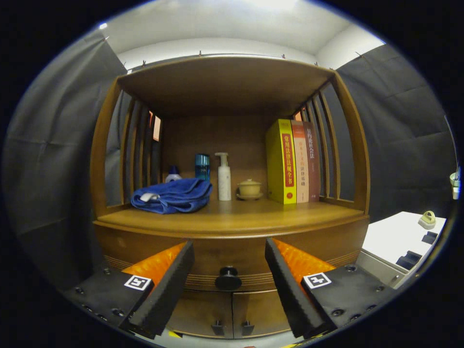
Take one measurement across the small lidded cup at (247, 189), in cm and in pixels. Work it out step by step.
True size ≈ 7.8 cm
Opposite edges: (237, 189), (261, 189)
Size in pixels = 261 − 237 = 24 px
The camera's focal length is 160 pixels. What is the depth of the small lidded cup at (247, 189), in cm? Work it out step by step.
Depth = focal length × true size / size in pixels = 160 × 7.8 / 24 = 52.0 cm
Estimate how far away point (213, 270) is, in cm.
22.2
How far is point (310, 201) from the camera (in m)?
0.421
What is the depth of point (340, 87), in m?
0.241
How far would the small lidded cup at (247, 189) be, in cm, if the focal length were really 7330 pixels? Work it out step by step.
Depth = focal length × true size / size in pixels = 7330 × 7.8 / 24 = 2382.2 cm
